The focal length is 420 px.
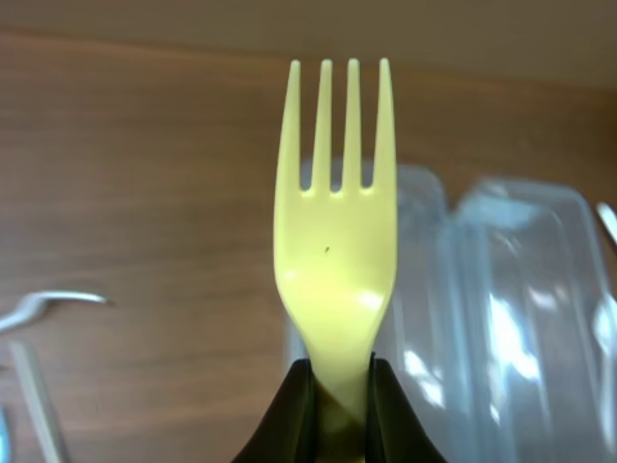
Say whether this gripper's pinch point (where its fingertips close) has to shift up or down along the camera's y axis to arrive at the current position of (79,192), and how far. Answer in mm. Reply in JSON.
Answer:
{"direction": "up", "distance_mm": 69}

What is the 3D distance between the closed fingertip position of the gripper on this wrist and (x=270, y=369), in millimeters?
297

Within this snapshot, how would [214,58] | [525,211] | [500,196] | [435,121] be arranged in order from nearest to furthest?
1. [500,196]
2. [525,211]
3. [214,58]
4. [435,121]

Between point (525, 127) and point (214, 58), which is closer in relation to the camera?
point (214, 58)

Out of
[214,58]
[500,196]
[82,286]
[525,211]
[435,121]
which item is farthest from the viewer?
[435,121]

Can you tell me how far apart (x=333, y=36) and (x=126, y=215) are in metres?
0.29

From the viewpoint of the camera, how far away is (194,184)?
0.42 metres

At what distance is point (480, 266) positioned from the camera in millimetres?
454

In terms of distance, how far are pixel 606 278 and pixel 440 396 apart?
279mm

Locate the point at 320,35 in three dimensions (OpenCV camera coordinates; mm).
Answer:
(14, -221, 470)

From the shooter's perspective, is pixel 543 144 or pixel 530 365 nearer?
pixel 530 365

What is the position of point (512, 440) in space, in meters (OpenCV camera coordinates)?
(0.203, 0.208, 0.396)

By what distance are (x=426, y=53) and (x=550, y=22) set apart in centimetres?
14.8

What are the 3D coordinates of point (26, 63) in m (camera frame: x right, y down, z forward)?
(-0.272, -0.163, 0.426)

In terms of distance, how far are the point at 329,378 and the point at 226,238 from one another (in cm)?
33.2

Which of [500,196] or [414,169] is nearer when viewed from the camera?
[500,196]

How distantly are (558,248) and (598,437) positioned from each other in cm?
21.1

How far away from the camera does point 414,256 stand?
44.1cm

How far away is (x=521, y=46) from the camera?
508mm

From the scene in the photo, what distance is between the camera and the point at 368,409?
0.255ft

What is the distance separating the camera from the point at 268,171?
43.9 cm

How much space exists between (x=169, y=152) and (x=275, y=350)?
21.9cm

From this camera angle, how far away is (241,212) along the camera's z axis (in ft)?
1.37

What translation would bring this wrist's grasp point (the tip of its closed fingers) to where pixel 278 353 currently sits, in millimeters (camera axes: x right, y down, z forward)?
(-34, 76, 287)

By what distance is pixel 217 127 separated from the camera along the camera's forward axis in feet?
1.46

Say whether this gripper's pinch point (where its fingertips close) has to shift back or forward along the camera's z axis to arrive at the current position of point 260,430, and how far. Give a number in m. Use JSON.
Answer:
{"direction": "back", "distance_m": 0.030}

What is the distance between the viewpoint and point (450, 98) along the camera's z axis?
528 mm
